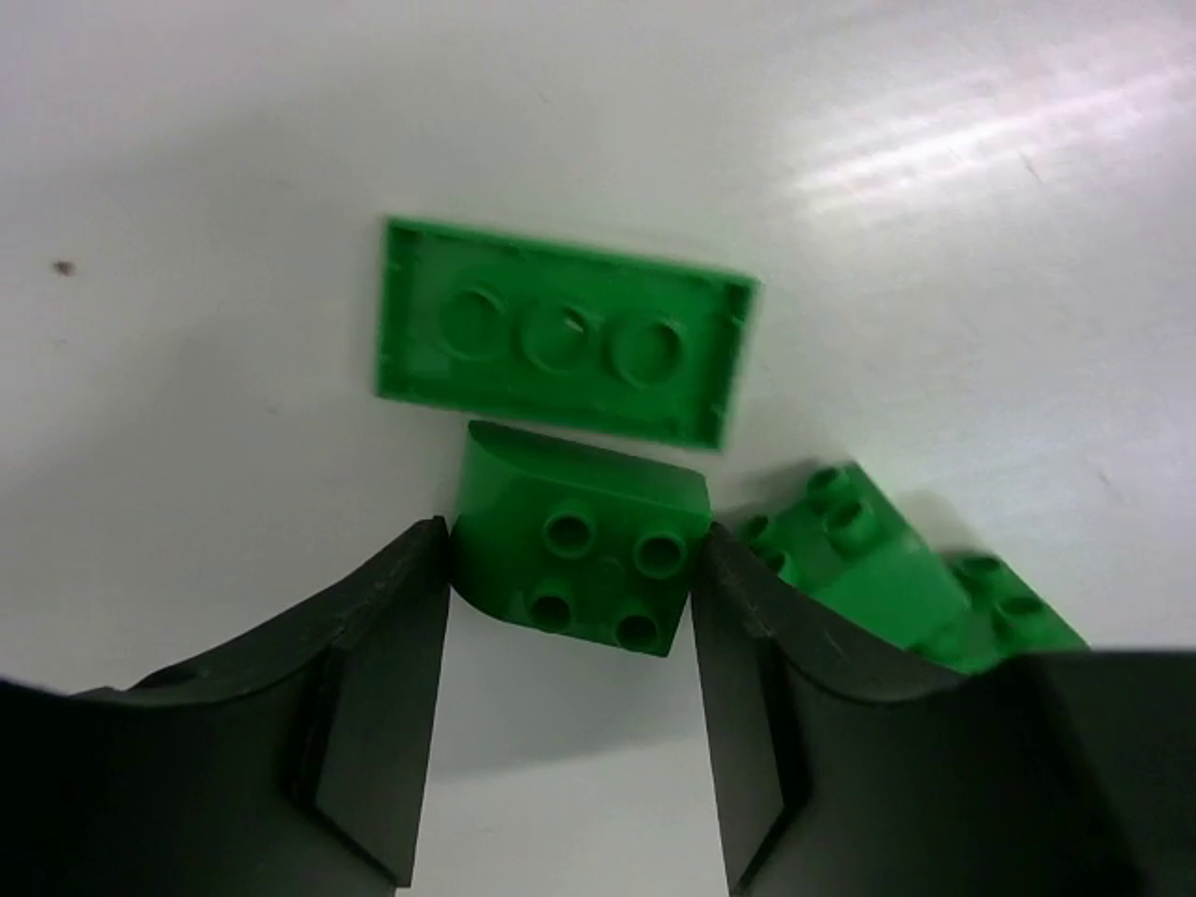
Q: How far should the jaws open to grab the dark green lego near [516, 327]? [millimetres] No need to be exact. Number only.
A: 30
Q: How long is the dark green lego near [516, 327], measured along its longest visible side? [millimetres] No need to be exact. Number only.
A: 62
